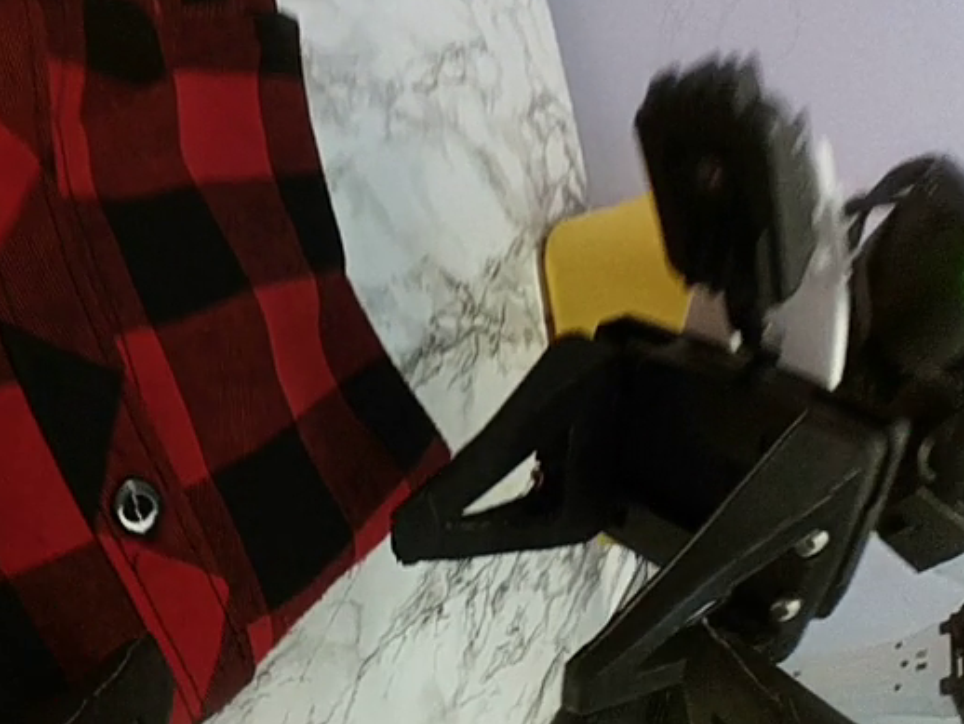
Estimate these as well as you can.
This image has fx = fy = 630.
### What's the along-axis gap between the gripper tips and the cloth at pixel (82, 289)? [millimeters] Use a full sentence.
The approach-axis offset between the TCP and the cloth at pixel (82, 289) is 65 millimeters.

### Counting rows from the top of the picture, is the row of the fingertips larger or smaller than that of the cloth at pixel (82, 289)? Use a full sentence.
The row number is larger for the fingertips.

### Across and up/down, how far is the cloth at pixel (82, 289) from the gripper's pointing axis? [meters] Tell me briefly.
Shift 0.08 meters left and 0.05 meters up.

